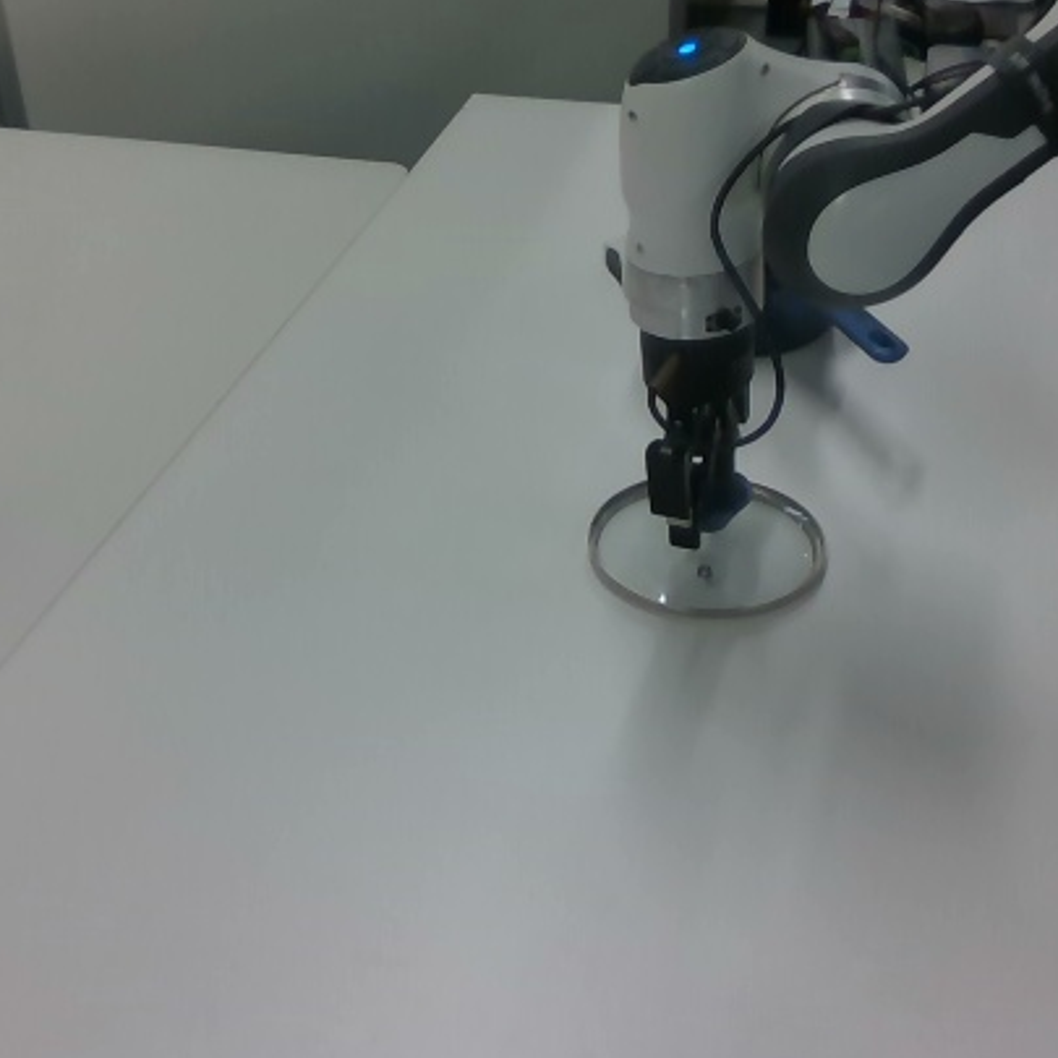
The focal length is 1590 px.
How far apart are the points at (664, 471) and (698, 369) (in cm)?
7.2
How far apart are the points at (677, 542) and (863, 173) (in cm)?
33.1
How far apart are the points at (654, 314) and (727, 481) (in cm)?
20.0
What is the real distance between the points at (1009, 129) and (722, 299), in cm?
20.7
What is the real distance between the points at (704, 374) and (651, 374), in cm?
3.8
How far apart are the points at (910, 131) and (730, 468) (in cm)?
34.9
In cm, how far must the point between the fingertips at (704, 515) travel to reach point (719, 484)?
3.5
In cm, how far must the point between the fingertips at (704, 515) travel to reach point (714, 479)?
3.6
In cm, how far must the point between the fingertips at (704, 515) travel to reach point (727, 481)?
3.6
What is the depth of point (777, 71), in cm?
94.1
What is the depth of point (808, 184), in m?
0.880
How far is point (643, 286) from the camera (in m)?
1.018
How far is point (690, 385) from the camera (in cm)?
105.2
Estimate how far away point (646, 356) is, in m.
1.066
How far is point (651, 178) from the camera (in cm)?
96.5
